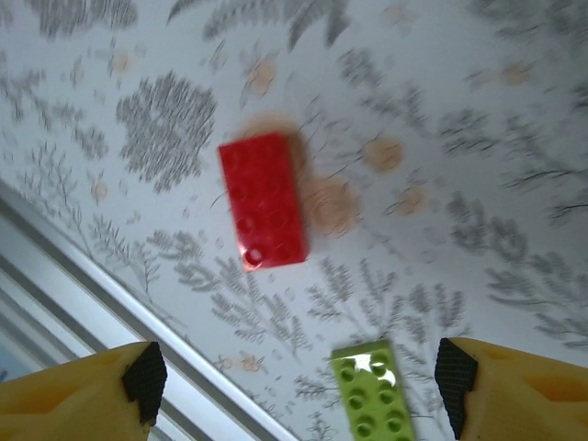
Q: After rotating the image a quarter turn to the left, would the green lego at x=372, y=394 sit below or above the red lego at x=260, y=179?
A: above
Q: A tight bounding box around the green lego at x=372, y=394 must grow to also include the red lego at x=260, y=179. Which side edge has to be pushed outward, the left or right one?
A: left
